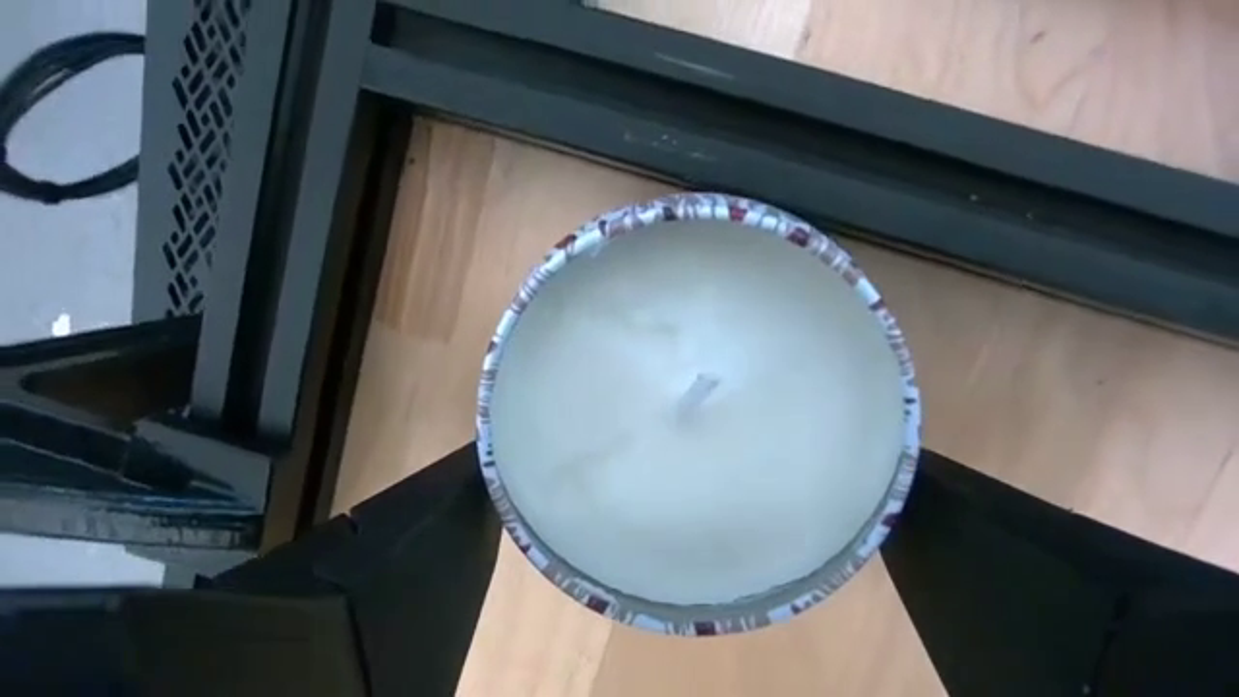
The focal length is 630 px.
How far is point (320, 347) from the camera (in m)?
0.112
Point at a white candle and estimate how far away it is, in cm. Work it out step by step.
Position in the image: (699, 395)
Opposite edges: (490, 412), (903, 412)
Apparent size = 903 - 490 = 413 px
Actual size ~ 5.5 cm
Depth = focal length * actual size / apparent size = 630 * 5.5 / 413 = 8.4 cm
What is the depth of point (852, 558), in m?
0.083
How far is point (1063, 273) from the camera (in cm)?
9.5
